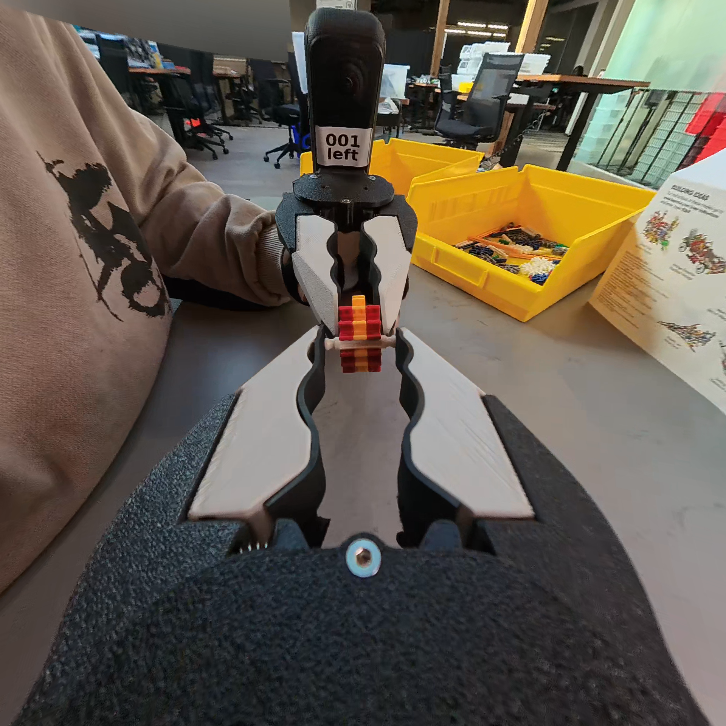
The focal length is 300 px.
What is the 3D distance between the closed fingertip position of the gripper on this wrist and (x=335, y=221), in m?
0.111

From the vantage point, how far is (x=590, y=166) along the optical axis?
4.355m

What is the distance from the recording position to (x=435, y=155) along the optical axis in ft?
2.048

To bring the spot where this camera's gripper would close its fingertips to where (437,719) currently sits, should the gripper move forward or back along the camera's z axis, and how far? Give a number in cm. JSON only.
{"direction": "back", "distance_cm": 11.6}

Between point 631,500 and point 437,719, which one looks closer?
point 437,719

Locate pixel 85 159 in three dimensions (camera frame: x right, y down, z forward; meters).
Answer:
(-0.214, -0.157, 0.235)

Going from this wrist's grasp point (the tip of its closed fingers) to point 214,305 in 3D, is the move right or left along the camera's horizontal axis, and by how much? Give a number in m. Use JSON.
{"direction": "left", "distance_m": 0.170}

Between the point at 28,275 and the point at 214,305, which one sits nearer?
the point at 28,275

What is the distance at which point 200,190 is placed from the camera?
33.6 cm

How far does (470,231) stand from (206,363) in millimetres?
452

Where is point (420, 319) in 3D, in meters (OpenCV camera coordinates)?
(0.067, -0.050, 0.352)

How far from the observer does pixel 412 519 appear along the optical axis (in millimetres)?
191

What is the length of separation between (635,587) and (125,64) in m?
4.234

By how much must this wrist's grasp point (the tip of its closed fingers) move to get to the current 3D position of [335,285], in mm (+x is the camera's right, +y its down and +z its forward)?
(-14, -26, 8)

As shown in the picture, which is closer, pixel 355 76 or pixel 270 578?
pixel 270 578

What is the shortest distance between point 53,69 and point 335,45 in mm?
209

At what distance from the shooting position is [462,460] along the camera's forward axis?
0.242 feet

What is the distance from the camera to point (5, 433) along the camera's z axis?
162mm

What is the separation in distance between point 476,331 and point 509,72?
3870 mm

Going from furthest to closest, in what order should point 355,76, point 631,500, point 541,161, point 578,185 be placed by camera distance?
point 541,161 → point 578,185 → point 631,500 → point 355,76

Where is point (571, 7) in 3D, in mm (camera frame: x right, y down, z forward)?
(3406, -5792, 4966)

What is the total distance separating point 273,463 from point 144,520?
0.087ft

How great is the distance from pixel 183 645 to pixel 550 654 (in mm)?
51

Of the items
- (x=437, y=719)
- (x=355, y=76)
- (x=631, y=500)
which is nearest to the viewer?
(x=437, y=719)

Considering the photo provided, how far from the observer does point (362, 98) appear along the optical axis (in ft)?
0.623

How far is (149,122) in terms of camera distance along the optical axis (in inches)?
12.61

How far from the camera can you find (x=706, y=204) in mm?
272
